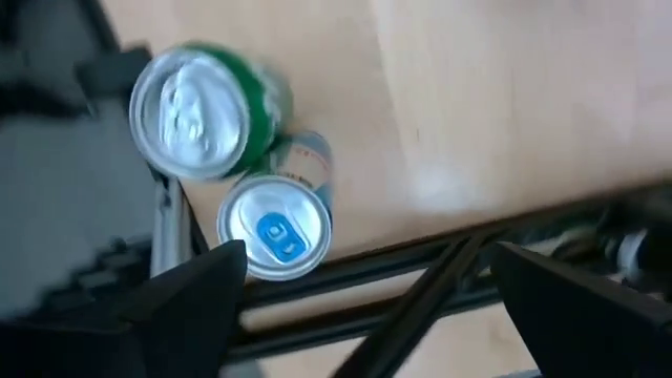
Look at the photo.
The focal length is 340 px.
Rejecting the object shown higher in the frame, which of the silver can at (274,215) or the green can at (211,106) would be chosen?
the silver can

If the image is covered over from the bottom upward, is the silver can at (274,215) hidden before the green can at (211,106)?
yes

